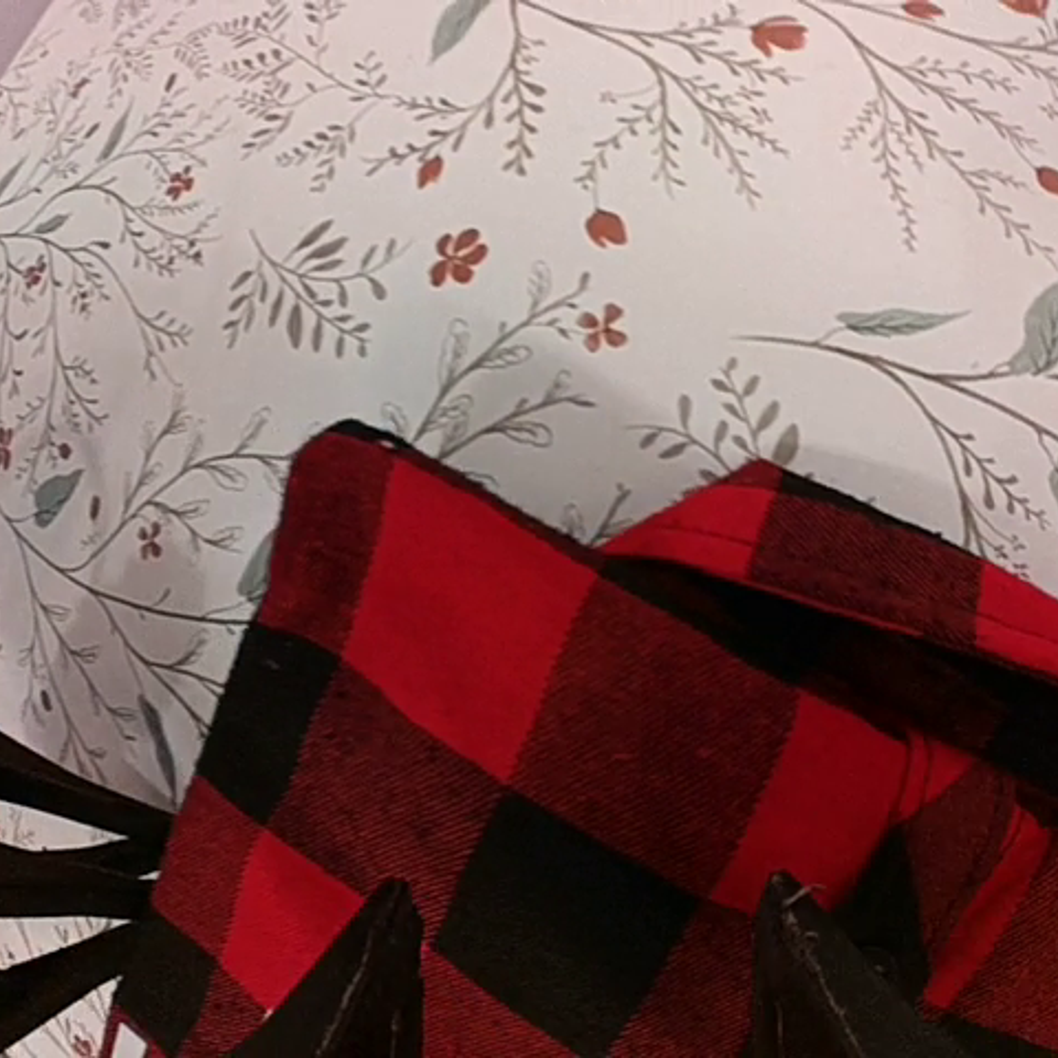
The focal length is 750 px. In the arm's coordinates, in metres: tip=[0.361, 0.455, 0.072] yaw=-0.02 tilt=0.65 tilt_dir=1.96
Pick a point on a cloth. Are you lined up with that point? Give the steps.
Cloth: pixel (499, 715)
Going straight down, the gripper lands at: (622, 867)
Gap right in the image ≈ -0.019 m
Gap up in the image ≈ 0.025 m
Image right, in the arm's axes = (cos(yaw), sin(yaw)) = (cos(-0.02), sin(-0.02)) = (1.000, -0.020)
Image up, in the arm's axes = (-sin(yaw), cos(yaw)) = (0.020, 1.000)
Move = gap right × image right + gap up × image up = -0.019 × (1.000, -0.020) + 0.025 × (0.020, 1.000) = (-0.018, 0.025) m
New position = tip + move = (0.361, 0.455) + (-0.018, 0.025) = (0.343, 0.480) m
Distance to move = √((-0.018)² + 0.025²) = 0.031 m
Lined up (within 0.02 m)? 0.031 ≥ 0.02, so no
